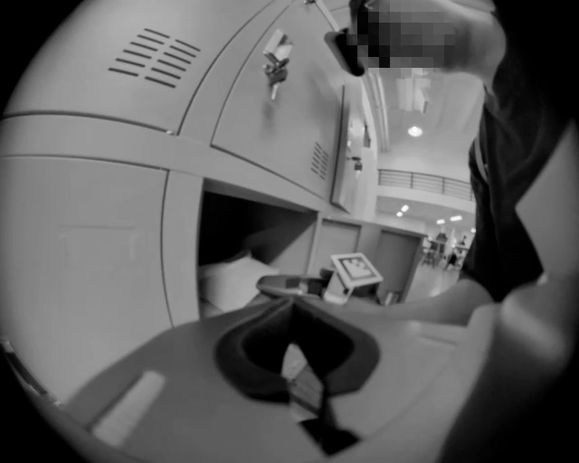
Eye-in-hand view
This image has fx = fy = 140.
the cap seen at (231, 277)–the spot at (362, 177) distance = 62.4 cm
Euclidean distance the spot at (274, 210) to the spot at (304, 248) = 14.9 cm
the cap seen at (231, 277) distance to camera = 25.1 cm
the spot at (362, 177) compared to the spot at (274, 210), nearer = the spot at (274, 210)
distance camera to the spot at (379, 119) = 352.9 cm
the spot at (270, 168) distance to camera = 16.3 cm
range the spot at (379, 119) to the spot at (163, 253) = 628.5 cm
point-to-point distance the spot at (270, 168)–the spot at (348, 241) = 22.6 cm
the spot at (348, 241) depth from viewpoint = 29.0 cm
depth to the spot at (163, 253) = 8.8 cm
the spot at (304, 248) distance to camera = 34.2 cm
